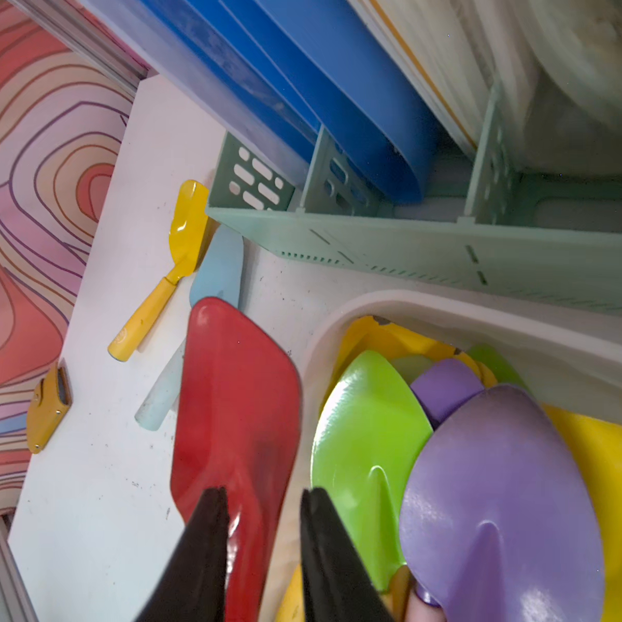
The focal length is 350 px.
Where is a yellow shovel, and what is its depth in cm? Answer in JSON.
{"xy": [188, 225], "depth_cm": 36.8}
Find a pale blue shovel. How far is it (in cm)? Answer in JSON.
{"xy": [220, 273], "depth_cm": 33.8}
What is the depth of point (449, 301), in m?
0.16
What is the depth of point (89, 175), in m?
0.58
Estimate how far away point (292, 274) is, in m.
0.30
